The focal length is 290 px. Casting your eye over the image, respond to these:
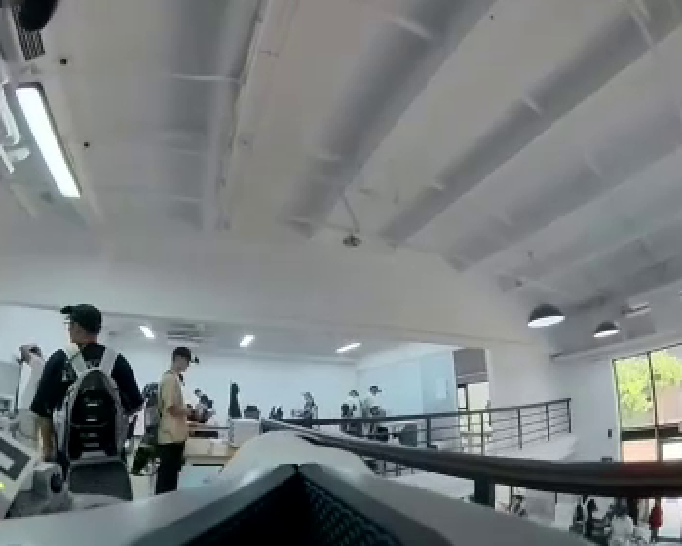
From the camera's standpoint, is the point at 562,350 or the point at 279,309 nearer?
the point at 279,309

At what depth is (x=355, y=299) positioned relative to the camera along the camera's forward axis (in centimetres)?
420.7

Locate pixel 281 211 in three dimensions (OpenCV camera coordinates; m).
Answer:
(-0.734, -0.785, 3.678)

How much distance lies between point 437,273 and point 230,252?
3.388m

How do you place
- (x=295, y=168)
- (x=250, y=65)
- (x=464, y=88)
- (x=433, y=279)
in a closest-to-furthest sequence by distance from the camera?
(x=250, y=65) → (x=464, y=88) → (x=295, y=168) → (x=433, y=279)

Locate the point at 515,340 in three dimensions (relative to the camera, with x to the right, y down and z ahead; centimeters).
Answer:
(356.4, 124.7, 553.0)

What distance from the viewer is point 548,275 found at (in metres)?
4.941

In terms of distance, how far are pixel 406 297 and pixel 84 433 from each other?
14.188 ft

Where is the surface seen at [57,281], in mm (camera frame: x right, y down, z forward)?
(-3259, -34, 2528)

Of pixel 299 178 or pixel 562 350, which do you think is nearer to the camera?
pixel 299 178

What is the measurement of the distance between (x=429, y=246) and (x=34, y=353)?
17.947 feet

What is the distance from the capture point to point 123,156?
7.755 ft

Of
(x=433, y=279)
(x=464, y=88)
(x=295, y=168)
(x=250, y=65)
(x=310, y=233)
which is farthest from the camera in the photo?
(x=433, y=279)

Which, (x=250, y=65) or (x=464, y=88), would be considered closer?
(x=250, y=65)

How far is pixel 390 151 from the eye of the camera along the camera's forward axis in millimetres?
3048

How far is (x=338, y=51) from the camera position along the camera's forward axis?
205.4 cm

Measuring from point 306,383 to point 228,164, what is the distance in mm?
5095

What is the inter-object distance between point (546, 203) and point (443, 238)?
61.88 inches

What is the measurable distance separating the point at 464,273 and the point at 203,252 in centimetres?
442.1

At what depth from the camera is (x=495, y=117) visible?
8.867 ft

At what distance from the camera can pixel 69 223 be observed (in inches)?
109.02

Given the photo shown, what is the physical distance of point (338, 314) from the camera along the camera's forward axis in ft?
13.158

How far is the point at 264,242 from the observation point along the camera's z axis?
3.867 m
